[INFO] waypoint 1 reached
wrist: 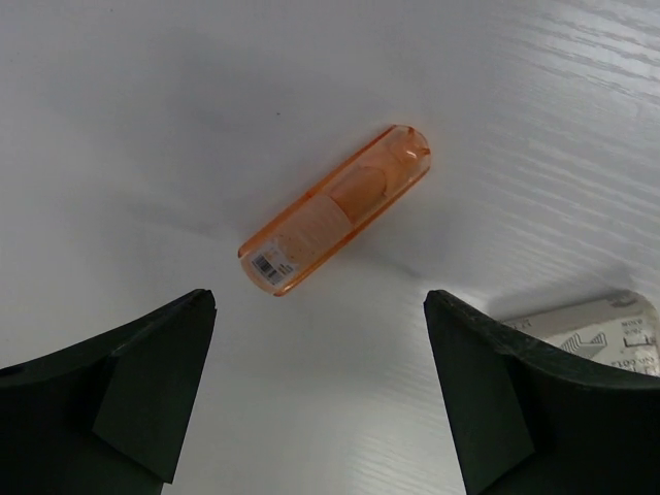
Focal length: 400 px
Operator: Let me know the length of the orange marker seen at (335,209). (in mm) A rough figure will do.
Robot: 87
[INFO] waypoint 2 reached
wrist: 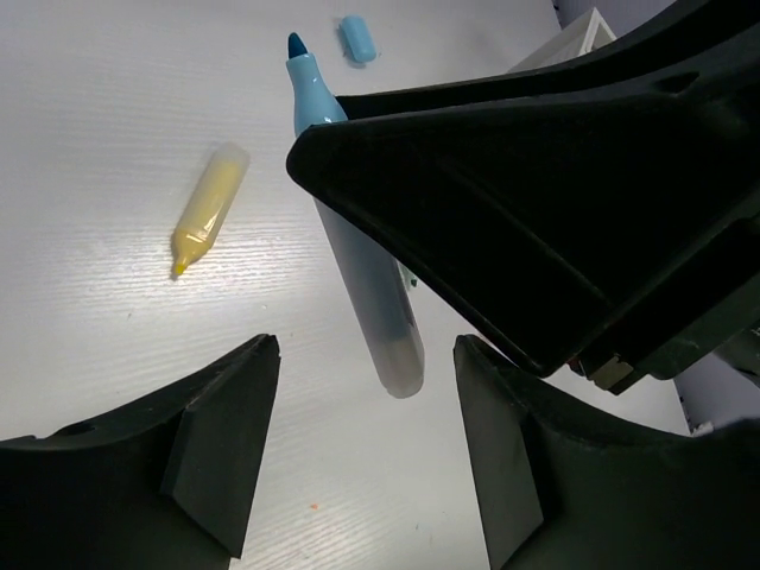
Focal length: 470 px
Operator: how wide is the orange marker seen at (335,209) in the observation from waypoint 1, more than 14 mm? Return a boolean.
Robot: true
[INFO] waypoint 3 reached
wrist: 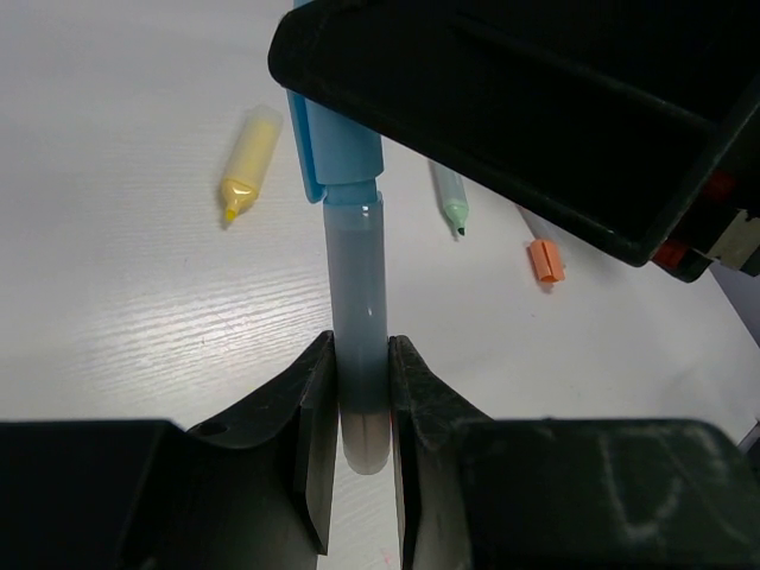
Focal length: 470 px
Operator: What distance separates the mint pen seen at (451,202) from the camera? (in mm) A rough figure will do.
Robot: 392
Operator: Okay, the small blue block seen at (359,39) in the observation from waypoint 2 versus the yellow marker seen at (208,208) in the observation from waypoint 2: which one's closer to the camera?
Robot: yellow marker
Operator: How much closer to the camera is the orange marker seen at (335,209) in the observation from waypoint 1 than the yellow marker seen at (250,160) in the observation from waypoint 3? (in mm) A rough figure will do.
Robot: 152
